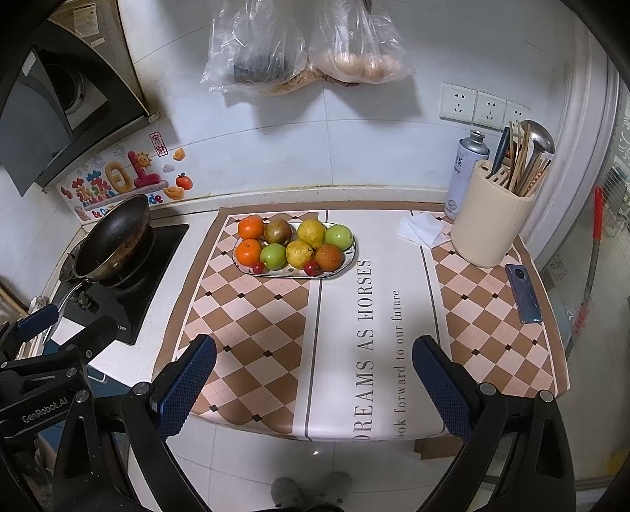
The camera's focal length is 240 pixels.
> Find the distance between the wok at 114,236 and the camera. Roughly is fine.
0.60 metres
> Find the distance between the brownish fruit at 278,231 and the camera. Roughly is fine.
0.52 metres
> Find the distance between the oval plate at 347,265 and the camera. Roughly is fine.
0.49 metres
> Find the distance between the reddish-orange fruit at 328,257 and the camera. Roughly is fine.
0.47 metres
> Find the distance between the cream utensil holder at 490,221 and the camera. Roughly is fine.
0.38 metres
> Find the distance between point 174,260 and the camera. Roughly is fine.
0.60 metres
